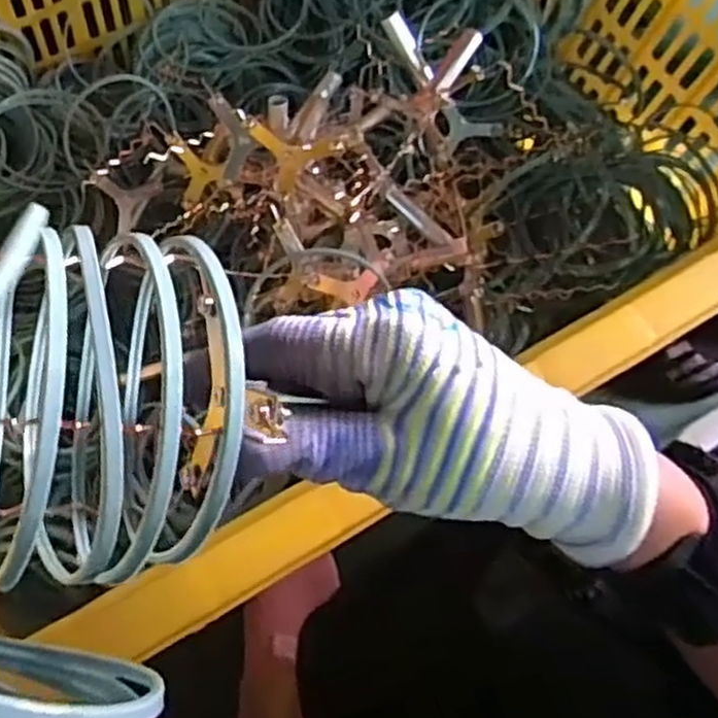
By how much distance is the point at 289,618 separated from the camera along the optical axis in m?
0.676

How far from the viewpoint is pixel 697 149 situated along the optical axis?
0.716m

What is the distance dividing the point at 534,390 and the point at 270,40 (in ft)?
1.944

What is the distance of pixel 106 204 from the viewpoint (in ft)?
2.227

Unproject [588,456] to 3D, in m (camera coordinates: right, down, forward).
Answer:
(0.073, 0.029, 0.288)

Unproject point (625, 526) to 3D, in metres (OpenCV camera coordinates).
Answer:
(0.083, 0.051, 0.288)

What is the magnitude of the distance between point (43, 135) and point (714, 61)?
1.932 feet

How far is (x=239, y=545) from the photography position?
1.277 ft

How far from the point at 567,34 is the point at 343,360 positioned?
2.027 feet

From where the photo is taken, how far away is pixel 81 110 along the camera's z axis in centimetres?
69.3

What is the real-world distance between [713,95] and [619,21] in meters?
0.110

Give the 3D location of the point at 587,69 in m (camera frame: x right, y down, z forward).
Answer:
(0.219, -0.292, 0.789)

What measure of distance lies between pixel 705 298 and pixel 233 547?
0.280 metres

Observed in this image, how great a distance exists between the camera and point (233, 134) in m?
0.565

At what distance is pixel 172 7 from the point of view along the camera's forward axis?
733mm

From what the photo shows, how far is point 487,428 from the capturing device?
27.3cm

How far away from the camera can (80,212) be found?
671 mm

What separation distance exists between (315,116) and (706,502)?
371mm
